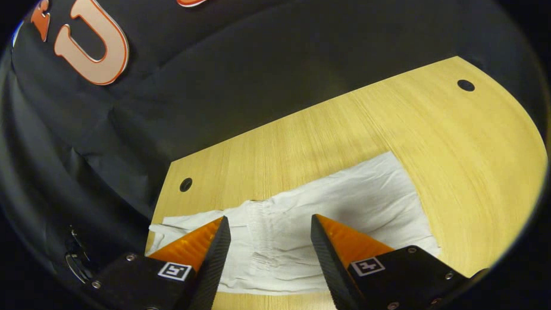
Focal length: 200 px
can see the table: Yes.
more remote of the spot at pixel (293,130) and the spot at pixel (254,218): The spot at pixel (293,130).
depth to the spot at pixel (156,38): 25 cm.
